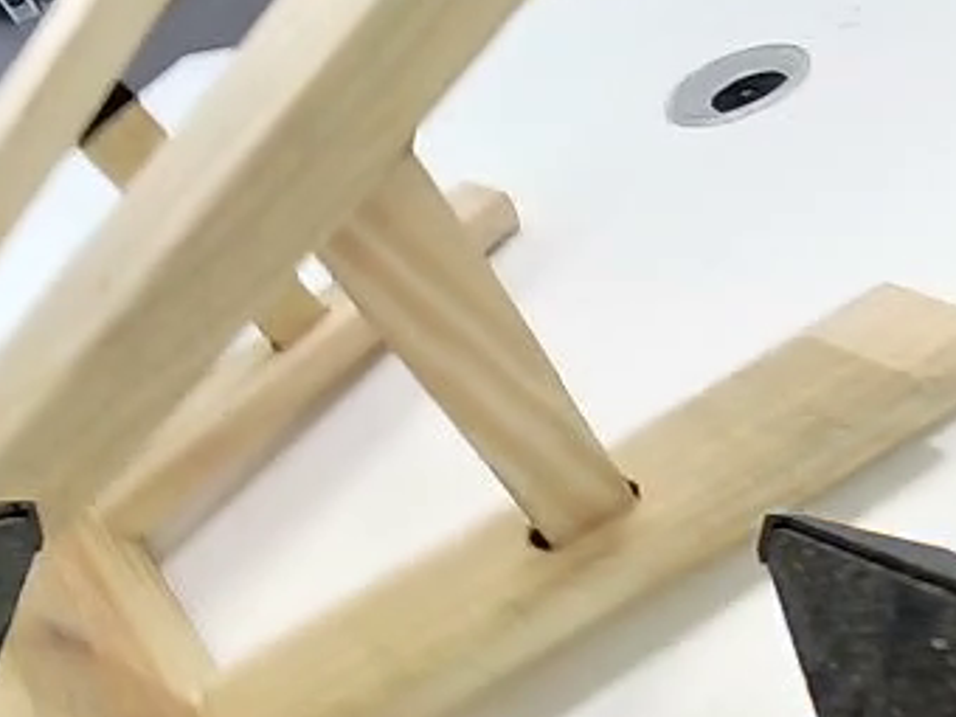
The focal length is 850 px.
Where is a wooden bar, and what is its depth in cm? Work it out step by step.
Pixel: (420, 282)
Edges: (428, 392), (526, 327)
Apparent span = √((526 - 428)² + (392 - 327)²) = 118 px
Physical span ≈ 2.5 cm
Depth = focal length × physical span / apparent span = 850 × 2.5 / 118 = 18.0 cm
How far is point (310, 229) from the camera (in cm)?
13.9
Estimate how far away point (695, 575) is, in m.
0.213
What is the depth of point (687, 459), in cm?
21.7
